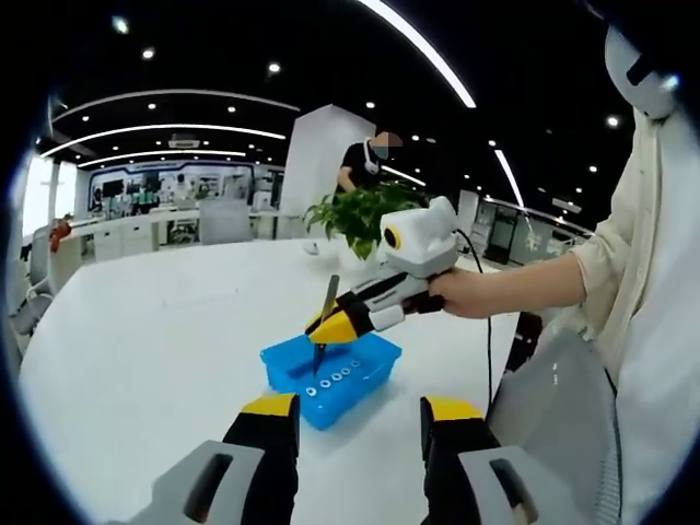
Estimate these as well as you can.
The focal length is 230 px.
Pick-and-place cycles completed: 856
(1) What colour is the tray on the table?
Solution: The tray is blue.
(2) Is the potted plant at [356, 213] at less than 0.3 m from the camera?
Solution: no
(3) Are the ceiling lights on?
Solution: Yes, the ceiling lights are on.
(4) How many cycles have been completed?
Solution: 856 cycles
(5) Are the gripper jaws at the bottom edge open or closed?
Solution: The jaws at the bottom edge are open.
